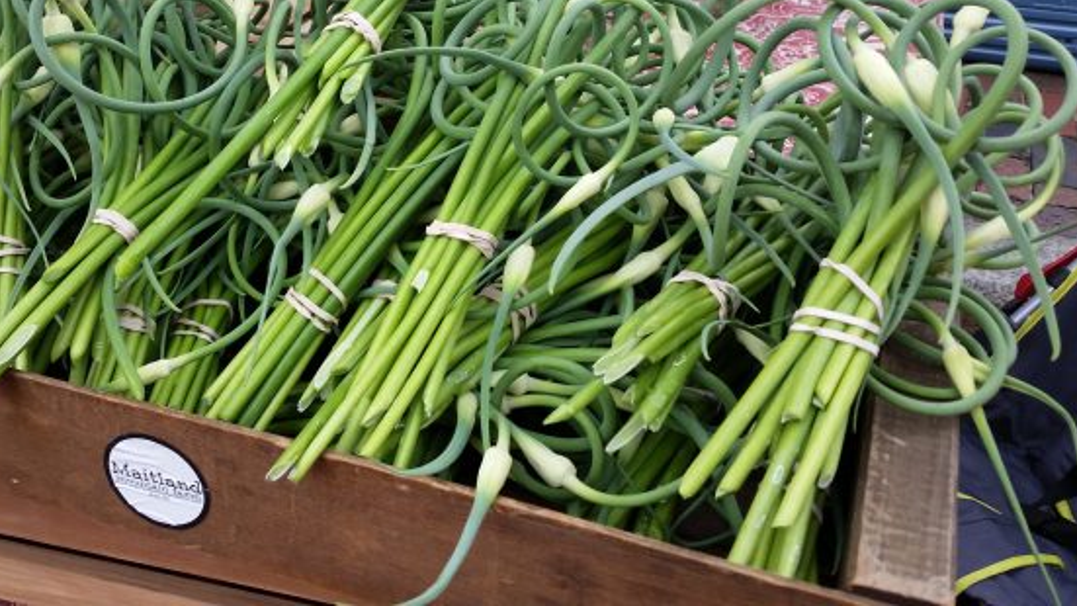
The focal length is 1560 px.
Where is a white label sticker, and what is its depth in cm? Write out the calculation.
Position in the image: (157, 481)
Edge pixels: (110, 444), (204, 515)
Size in pixels = sqrt((204 - 110)**2 + (515 - 444)**2) = 118 px
Actual size ~ 5.7 cm
Depth = focal length * actual size / size in pixels = 1560 * 5.7 / 118 = 75.4 cm
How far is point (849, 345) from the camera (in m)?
0.66
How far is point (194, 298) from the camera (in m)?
0.81
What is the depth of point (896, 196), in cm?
67.9
